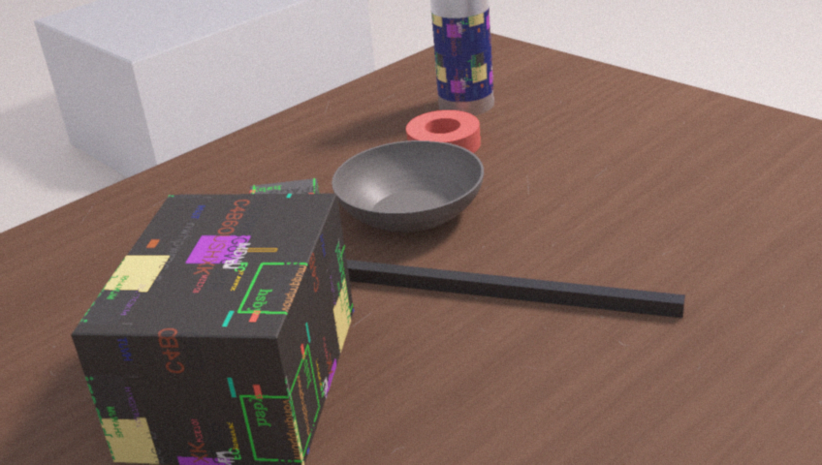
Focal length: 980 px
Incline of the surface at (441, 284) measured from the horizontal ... 90 degrees
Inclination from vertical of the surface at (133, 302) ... 90 degrees
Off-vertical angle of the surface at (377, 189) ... 53 degrees
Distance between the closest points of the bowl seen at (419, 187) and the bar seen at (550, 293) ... 3.6 centimeters
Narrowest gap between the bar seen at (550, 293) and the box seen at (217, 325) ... 3.4 centimeters
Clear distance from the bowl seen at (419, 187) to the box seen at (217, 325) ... 7.6 centimeters
